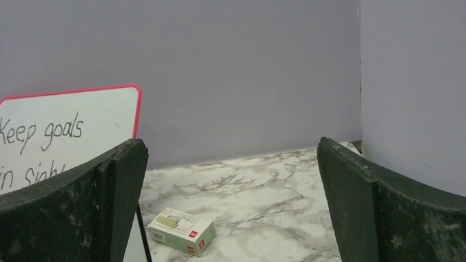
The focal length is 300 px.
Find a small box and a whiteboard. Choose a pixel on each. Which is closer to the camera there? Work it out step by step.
Small box: at (180, 230), depth ≈ 51.4 cm
Whiteboard: at (55, 129), depth ≈ 64.1 cm
Compare the depths: 51.4 < 64.1
Answer: small box
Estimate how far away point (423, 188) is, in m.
0.079
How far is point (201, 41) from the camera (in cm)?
69.7
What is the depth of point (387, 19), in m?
0.578
